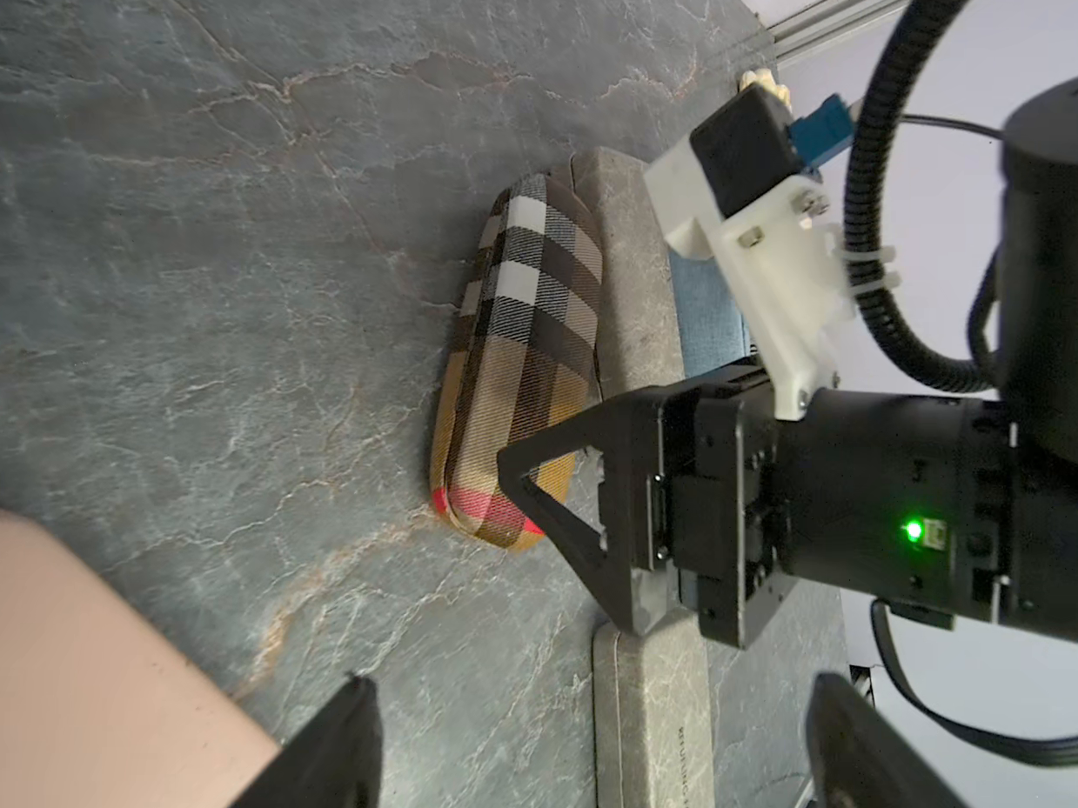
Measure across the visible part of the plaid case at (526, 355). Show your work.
Actual span ≈ 15.9 cm
Endpoints: (482, 539), (566, 189)
Apparent span = √((566 - 482)² + (539 - 189)²) = 360 px
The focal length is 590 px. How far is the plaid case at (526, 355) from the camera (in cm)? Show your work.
Depth = focal length · actual span / apparent span = 590 · 15.9 / 360 = 26.1 cm
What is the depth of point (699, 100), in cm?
50.1
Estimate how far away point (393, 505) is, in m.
0.232
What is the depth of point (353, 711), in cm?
8.5
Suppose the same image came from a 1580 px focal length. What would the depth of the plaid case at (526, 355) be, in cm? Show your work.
Depth = focal length · actual span / apparent span = 1580 · 15.9 / 360 = 69.8 cm
